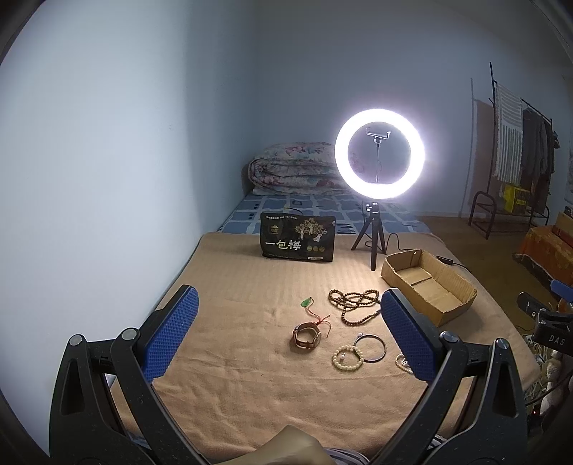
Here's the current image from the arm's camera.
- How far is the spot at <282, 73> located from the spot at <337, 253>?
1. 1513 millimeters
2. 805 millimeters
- 1. 1513 millimeters
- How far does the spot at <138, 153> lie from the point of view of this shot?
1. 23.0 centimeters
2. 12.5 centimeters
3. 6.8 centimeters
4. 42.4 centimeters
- 4. 42.4 centimeters
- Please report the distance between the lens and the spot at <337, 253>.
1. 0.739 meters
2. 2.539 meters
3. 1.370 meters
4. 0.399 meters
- 1. 0.739 meters
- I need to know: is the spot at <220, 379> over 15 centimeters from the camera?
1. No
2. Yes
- 2. Yes
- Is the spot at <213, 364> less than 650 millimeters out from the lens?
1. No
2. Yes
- 2. Yes
